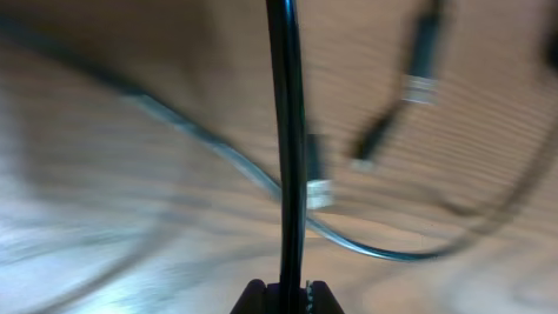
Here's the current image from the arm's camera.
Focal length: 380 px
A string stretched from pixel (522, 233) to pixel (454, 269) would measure 8.0 centimetres.
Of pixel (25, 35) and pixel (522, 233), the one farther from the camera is pixel (522, 233).
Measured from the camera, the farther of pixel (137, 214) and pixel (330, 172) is pixel (330, 172).
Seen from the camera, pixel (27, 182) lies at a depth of 13.4 centimetres.
